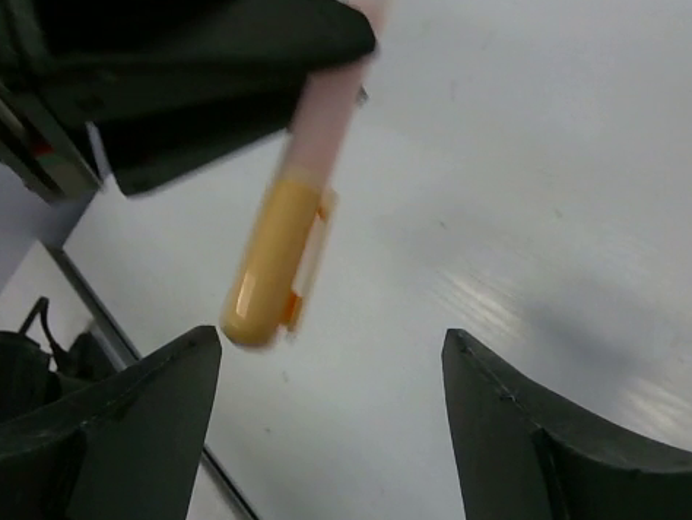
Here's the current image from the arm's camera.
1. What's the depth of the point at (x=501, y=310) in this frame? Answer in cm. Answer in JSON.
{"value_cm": 35.0}
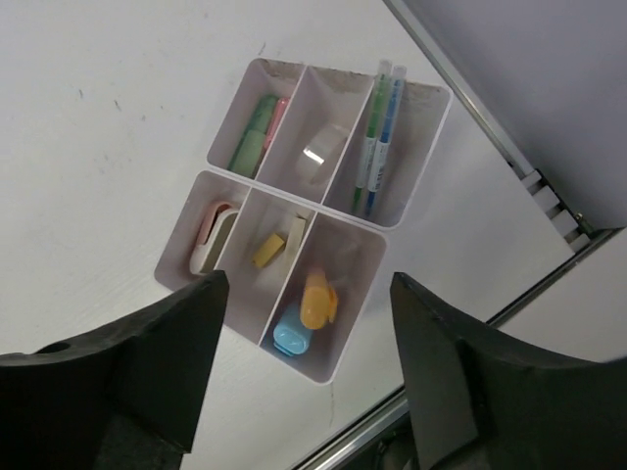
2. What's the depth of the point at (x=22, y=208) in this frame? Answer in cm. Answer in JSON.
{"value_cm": 35.6}
